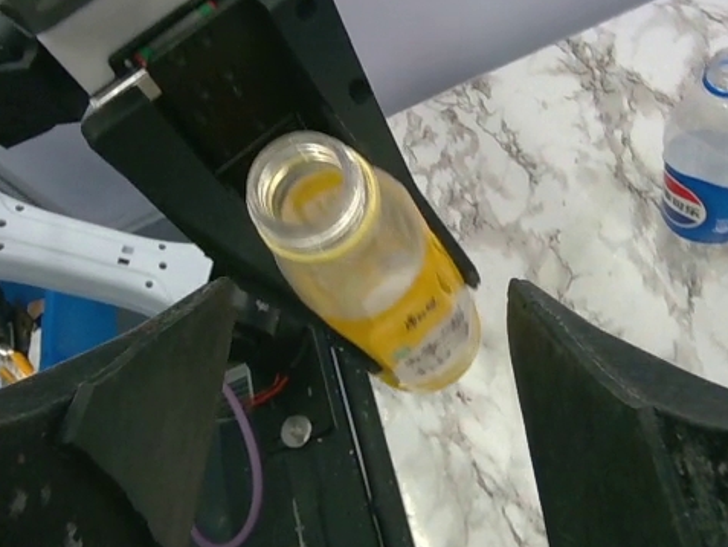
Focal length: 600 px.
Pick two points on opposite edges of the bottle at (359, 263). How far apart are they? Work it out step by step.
Real size ≈ 3.9 cm
Endpoints: (304, 300), (424, 221)
Size in pixels = sqrt((424 - 304)^2 + (300 - 221)^2) = 144 px
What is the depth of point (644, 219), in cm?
56.4
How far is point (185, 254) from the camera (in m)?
0.479
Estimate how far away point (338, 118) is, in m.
0.200
